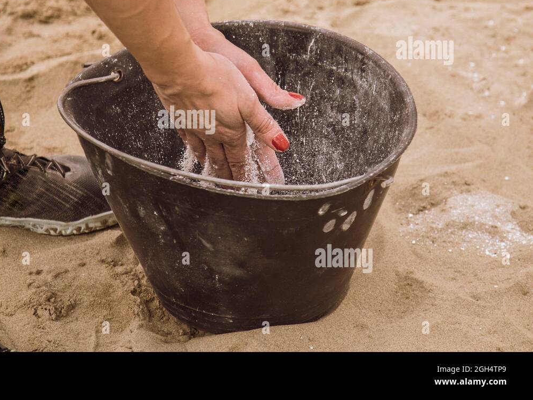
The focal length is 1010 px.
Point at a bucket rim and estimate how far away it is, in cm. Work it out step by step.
Location: (248, 185)
Edge pixels: (79, 136), (414, 116)
Apparent size = sqrt((414 - 79)^2 + (136 - 116)^2) = 336 px
Real size: about 31.3 cm
Distance from the camera = focal length * real size / apparent size = 1010 * 31.3 / 336 = 94.1 cm
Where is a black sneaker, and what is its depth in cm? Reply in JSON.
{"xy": [22, 190], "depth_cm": 121.0}
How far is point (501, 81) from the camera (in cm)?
146.8
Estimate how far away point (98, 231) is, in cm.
124.2
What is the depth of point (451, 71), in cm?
149.6
